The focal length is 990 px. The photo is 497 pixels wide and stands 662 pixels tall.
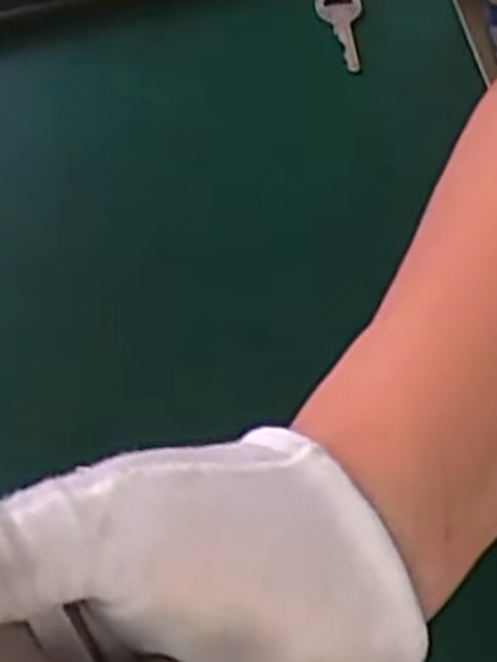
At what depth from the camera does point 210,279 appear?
1.216 ft

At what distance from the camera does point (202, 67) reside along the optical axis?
381 millimetres

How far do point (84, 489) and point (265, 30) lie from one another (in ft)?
0.765

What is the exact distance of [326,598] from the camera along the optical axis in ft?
0.739

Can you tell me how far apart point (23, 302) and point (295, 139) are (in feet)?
0.398

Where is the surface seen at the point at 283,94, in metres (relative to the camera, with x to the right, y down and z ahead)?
(0.014, -0.093, 0.383)

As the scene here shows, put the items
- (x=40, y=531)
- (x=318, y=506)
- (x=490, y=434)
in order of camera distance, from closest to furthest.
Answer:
(x=40, y=531) < (x=318, y=506) < (x=490, y=434)

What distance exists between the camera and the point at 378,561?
0.231 meters

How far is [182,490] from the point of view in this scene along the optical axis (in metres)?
0.215

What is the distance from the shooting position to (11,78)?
366 millimetres

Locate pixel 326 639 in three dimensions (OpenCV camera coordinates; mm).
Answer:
(17, 68, 230)

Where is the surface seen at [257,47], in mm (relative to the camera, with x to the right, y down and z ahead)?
(3, -111, 381)

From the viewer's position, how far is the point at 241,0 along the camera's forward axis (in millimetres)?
382

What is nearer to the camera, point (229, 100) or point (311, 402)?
point (311, 402)

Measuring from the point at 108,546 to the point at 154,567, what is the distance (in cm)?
1.1

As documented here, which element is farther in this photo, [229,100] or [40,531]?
[229,100]

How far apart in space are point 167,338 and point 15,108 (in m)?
0.103

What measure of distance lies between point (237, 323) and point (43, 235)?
0.258ft

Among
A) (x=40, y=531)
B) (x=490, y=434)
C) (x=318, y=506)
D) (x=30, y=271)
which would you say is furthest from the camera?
(x=30, y=271)

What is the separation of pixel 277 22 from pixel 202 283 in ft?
0.355

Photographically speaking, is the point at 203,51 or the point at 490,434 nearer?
the point at 490,434

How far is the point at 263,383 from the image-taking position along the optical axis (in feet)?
1.191

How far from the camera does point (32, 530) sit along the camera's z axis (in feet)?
0.666
